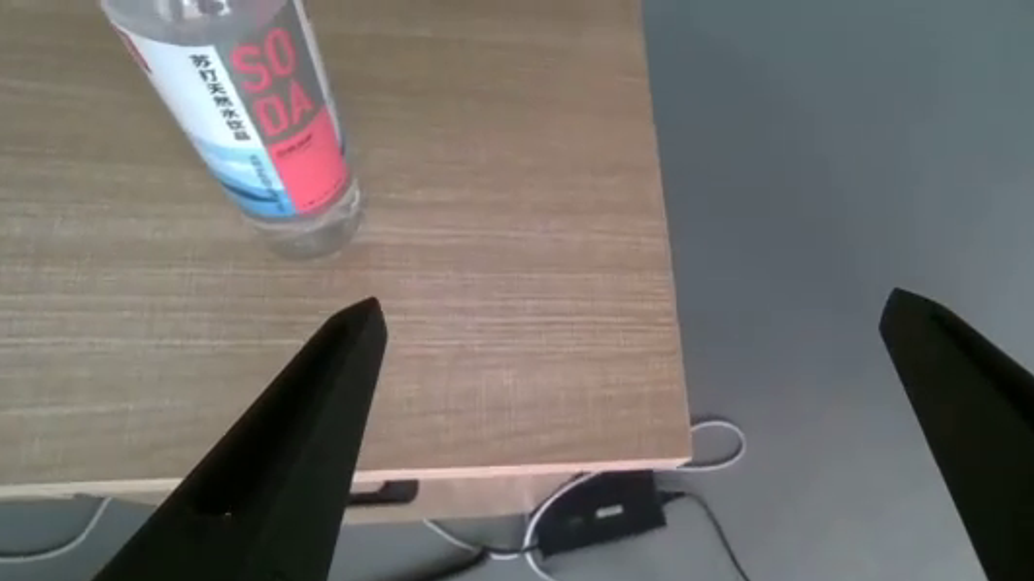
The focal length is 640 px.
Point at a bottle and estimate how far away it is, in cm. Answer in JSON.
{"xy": [226, 55], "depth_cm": 19.3}
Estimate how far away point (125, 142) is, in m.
0.329
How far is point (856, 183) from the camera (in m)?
1.330
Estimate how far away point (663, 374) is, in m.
0.342
